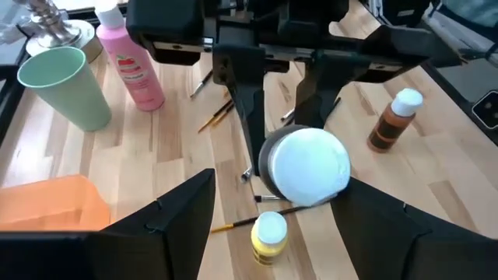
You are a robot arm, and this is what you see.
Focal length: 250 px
Question: Suppose you trimmed away the left half of the picture. Would most of the white cap at (x=408, y=99) remain?
Answer: Yes

Question: If this photo were printed as a transparency, would the magenta bottle at (x=128, y=57) appear on the left or right when viewed face-up?
Answer: Left

Question: Suppose two grippers wait at opposite side edges of the image. Which one, right or left, has the shorter reach to the magenta bottle at (x=128, y=57)?
Answer: Left

Question: From the camera's view, to catch the white cap at (x=408, y=99) before it topples sideways into the cup, put the support on its left or right side?
Answer: Left

Question: Suppose the image were accidentally flipped left-to-right. On which side of centre would the cup then be, right or left?
Answer: Right

Question: Lit by the same flash from equal distance, which of the white cap at (x=408, y=99) or the cup would block less of the light?
Answer: The white cap

